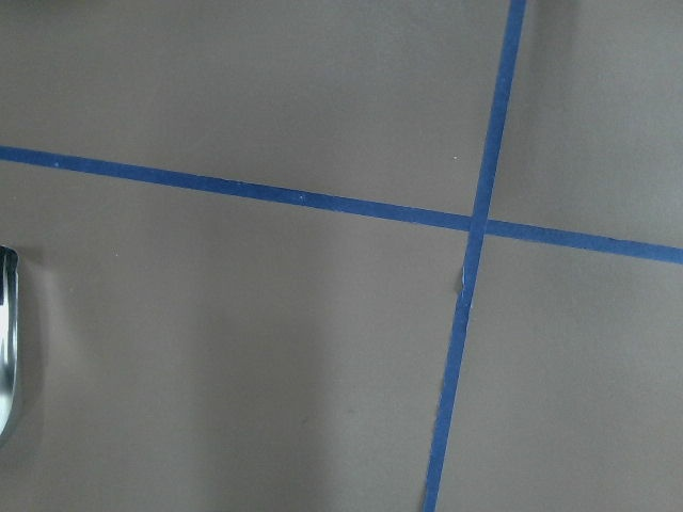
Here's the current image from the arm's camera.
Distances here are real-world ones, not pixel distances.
Measure the straight-line distance from the spot at pixel column 206, row 244 to the spot at pixel column 460, row 122.
Just about 18.8 centimeters.
Given 20 centimeters, is the spot at pixel column 379, row 495 nearer the camera than that?
no
If I'm looking through this camera, how far away is the spot at pixel column 497, row 137?
The camera is 32.1 centimeters from the spot at pixel column 497, row 137.
distance camera the spot at pixel column 649, row 205
It's 31.9 centimeters away.
What distance is there between the spot at pixel column 535, row 114 and the spot at pixel column 379, row 495?
It comes to 27.7 centimeters.
Give me the range from the camera to the spot at pixel column 535, row 114.
Estimated at 31.9 centimeters.
What distance separates the spot at pixel column 497, row 137 from the spot at pixel column 649, row 205?
10.8 centimeters or so.
